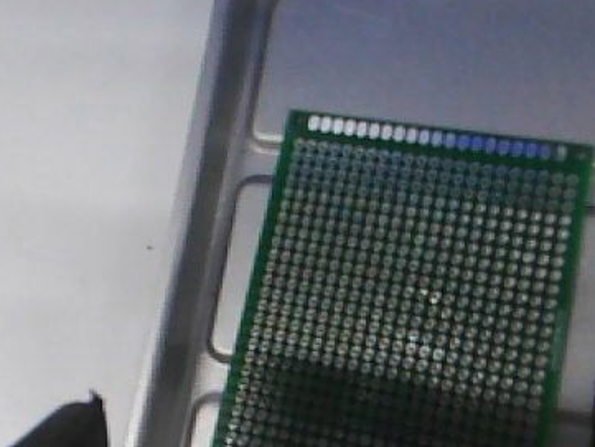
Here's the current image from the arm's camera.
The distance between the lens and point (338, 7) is 172 mm.
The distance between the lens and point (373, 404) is 149 mm.
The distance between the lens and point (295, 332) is 157 mm.
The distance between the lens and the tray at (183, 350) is 162 mm.
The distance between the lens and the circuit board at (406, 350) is 150 mm.
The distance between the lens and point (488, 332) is 146 mm.
